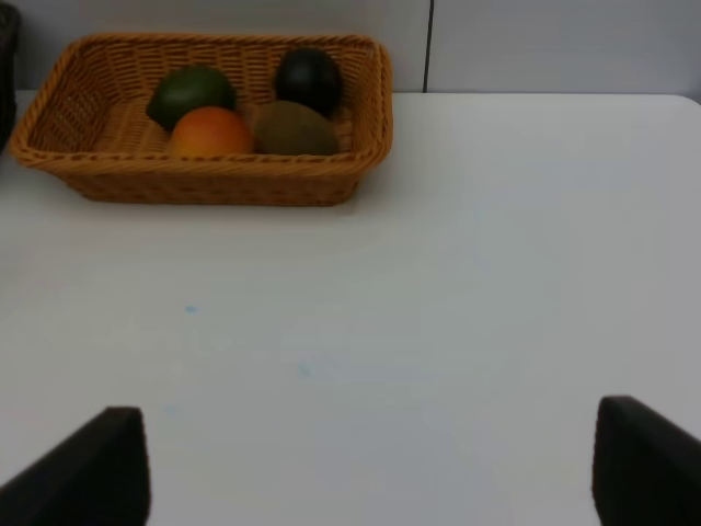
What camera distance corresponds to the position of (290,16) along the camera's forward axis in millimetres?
613

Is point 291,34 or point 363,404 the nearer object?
point 363,404

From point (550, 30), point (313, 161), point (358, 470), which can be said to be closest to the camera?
point (358, 470)

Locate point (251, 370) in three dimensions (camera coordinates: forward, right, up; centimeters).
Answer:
(44.0, -6.6, -6.9)

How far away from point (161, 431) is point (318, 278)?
0.507 ft

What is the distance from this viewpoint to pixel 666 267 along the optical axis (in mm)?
492

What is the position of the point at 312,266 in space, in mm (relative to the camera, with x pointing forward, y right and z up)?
(501, -29, 1)

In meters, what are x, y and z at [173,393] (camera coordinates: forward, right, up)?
(0.430, -0.115, -0.082)

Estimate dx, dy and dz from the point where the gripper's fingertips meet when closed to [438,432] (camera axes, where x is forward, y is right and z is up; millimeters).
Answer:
(287, 50, -70)

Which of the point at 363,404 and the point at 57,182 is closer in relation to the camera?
the point at 363,404

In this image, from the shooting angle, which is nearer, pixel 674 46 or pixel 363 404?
pixel 363 404

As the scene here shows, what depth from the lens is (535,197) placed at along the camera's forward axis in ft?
1.792

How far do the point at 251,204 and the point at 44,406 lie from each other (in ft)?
0.708

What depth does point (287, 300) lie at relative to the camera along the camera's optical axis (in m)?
0.479

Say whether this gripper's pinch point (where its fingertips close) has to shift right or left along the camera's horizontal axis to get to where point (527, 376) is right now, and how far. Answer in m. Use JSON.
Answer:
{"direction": "right", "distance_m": 0.111}

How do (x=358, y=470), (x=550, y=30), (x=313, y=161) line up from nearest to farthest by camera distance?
(x=358, y=470)
(x=313, y=161)
(x=550, y=30)

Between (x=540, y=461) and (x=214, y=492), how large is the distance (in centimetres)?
19.2

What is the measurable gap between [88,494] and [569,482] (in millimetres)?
337

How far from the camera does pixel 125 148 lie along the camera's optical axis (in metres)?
0.604

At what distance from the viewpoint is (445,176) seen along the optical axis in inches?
22.29

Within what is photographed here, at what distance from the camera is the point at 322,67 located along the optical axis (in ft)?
1.918

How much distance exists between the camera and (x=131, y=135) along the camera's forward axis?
61.7 centimetres

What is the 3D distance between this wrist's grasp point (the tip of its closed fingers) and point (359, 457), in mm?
290

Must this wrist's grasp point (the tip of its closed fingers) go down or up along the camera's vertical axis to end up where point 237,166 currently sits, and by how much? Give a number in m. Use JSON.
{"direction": "up", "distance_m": 0.106}

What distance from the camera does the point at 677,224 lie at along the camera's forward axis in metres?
0.521

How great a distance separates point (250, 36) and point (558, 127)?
295 millimetres

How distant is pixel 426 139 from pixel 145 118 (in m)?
0.268
